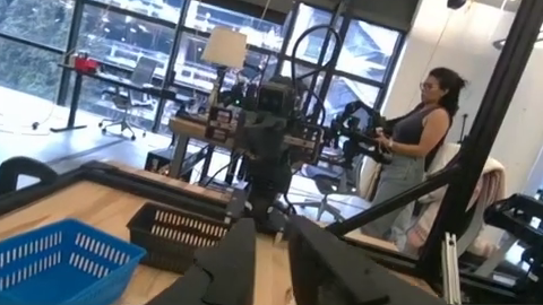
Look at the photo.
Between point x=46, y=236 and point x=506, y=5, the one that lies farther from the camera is point x=506, y=5.
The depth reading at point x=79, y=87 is 14.6 feet.
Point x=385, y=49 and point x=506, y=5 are 4.0 feet apart.
